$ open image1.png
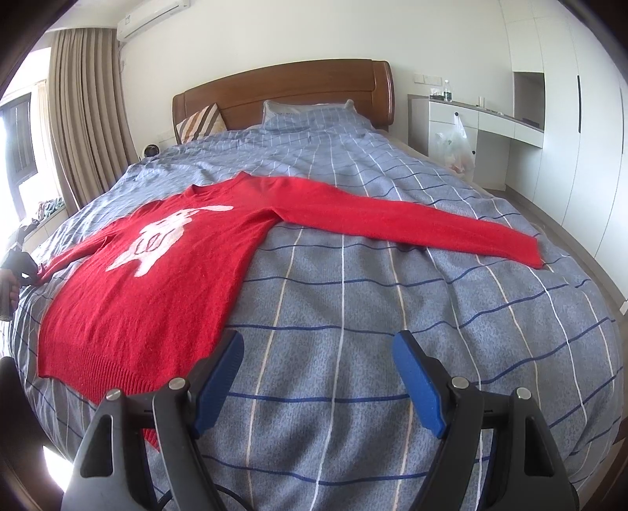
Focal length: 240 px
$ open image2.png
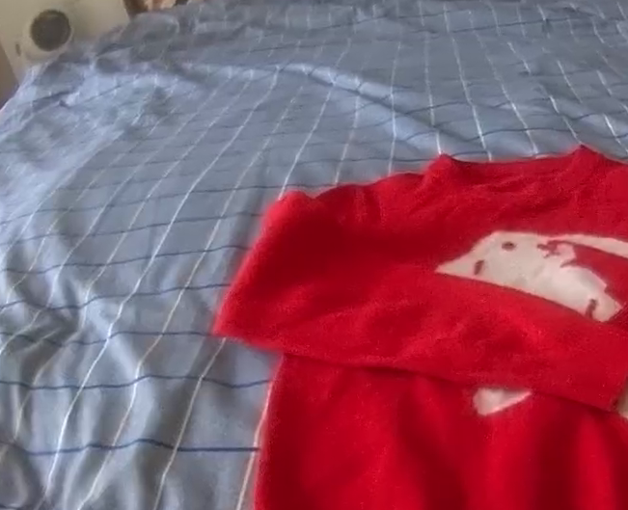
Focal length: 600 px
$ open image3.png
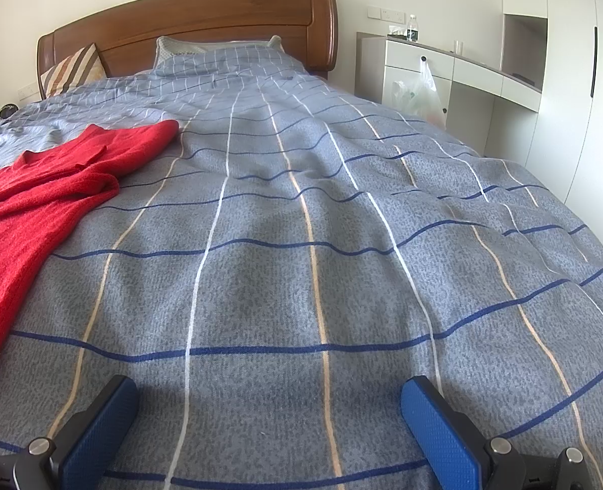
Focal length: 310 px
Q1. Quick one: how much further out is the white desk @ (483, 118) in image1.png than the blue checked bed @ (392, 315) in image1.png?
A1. 958 mm.

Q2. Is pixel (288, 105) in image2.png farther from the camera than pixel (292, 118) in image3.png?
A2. Yes.

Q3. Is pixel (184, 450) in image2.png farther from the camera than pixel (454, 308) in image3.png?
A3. Yes.

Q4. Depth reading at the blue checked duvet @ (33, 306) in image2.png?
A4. 481 mm.

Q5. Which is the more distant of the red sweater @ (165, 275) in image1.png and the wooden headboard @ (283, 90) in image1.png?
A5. The wooden headboard.

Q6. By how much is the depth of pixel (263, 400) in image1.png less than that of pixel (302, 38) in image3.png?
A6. 1324 mm.

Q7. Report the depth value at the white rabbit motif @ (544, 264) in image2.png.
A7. 401 mm.

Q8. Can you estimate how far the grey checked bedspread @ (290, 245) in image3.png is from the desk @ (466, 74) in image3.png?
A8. 1782 mm.

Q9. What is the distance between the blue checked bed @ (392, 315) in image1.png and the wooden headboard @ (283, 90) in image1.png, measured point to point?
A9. 1860 mm.

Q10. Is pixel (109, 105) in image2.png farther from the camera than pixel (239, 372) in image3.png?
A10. Yes.

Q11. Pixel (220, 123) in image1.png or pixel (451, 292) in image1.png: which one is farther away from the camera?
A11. Pixel (220, 123) in image1.png.

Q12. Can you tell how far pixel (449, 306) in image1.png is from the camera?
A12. 172 mm.

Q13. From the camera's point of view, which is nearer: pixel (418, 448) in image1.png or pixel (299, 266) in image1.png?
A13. Pixel (418, 448) in image1.png.

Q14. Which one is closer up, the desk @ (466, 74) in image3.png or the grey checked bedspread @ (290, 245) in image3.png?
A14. The grey checked bedspread.

